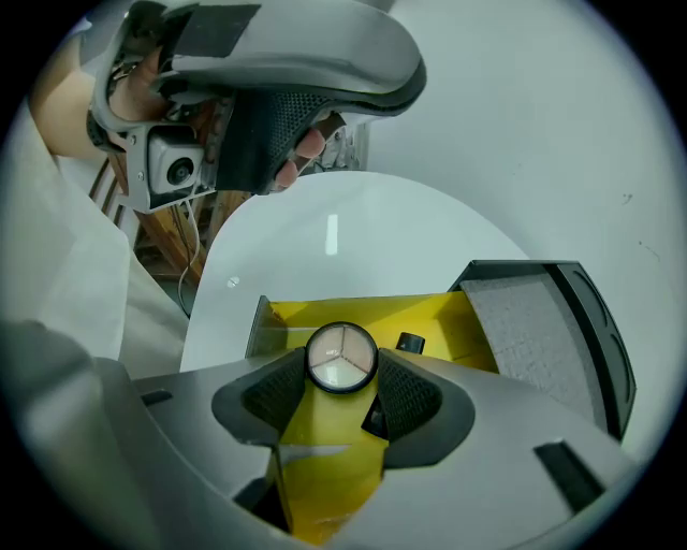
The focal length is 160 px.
[request] Would you say the spot at column 269, row 164 or the spot at column 324, row 275 is farther from the camera?
[reply] the spot at column 324, row 275
[request] Let me know the depth of the spot at column 305, row 196.
[reply] about 33.4 centimetres
[request] Where along the depth axis is the spot at column 309, row 133, counting from the camera?
[reply] about 6.5 centimetres
[request] What distance is the open yellow box @ column 456, row 322 from the camera at?
[reply] about 13.5 centimetres
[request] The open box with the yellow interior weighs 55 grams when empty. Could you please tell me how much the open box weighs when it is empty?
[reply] The open box weighs 55 grams when empty.
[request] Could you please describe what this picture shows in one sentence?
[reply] A gripper holds a round, three-section compact above an open box with a yellow interior on a white surface, while a person's hand holds another gripper device nearby.
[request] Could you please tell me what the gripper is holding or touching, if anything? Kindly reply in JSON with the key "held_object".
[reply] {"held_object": "round compact with a dark rim and three pale sections"}
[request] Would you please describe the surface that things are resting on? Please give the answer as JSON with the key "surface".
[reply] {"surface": "smooth white surface with a rounded edge"}
